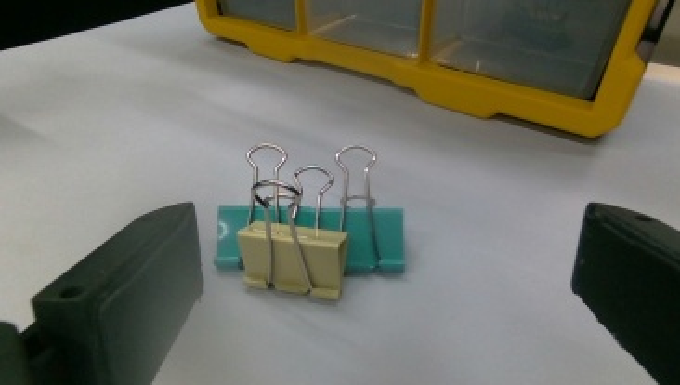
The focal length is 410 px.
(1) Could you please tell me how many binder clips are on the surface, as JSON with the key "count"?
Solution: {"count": 2}
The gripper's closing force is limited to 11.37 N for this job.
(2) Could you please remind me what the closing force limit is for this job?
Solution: 11.37 N
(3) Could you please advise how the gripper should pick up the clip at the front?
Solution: Close the jaws gently on its body, taking care not to snag the wire handles or disturb the clip behind it.
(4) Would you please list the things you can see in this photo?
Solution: There are two binder clips, a yellow-framed case with clear panels, a pale work surface and two dark gripper jaws.
(5) Depth to the wider teal clip seen at 378,238, please.
Solution: 17.6 cm
(6) What distance separates the small cream clip seen at 292,255 from the camera?
Solution: 16.0 cm
